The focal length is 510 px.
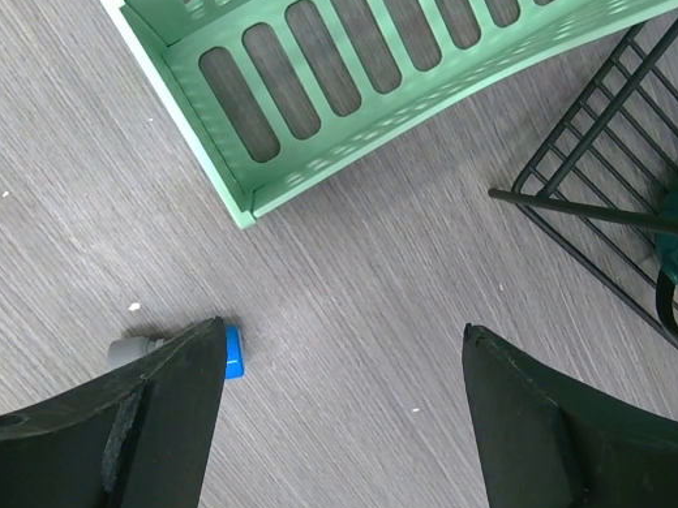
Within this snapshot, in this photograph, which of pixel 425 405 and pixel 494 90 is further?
pixel 425 405

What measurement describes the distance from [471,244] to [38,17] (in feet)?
0.791

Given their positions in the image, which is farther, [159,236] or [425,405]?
[425,405]

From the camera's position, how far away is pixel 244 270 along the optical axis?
275mm

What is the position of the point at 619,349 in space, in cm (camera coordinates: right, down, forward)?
(18.2, 6.2, 32.1)

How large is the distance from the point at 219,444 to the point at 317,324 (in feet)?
0.301

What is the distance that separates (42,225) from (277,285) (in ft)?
0.393

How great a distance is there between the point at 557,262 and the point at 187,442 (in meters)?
0.253

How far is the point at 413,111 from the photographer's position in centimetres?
21.3

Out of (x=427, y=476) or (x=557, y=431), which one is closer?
(x=557, y=431)

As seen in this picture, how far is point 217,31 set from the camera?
245 mm

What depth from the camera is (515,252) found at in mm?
296

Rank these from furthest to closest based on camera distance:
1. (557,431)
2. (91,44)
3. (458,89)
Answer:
(91,44), (458,89), (557,431)

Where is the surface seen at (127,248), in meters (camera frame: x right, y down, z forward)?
(-0.108, -0.003, 0.264)

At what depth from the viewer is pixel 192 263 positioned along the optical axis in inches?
10.64

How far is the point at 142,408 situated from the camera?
9.0cm

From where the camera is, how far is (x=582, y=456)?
7.1 cm

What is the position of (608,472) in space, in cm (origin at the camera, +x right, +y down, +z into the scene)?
(3.5, 2.8, 6.3)

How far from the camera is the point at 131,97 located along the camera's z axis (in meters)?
0.249

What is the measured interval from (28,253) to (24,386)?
0.073 m

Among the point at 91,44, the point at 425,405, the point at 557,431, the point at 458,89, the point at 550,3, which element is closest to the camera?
the point at 557,431

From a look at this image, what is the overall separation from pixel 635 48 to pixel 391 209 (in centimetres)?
15.1

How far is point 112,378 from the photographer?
0.321 feet
